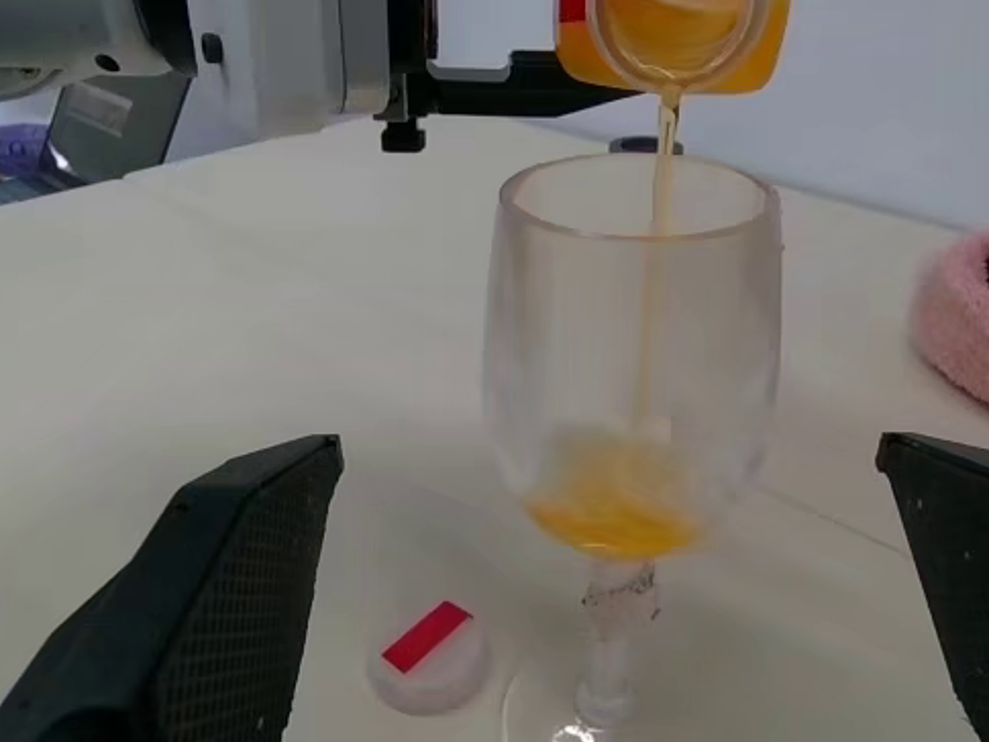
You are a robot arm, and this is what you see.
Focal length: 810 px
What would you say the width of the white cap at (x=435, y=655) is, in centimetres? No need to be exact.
4 centimetres
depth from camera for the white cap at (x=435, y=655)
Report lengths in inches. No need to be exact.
10 inches
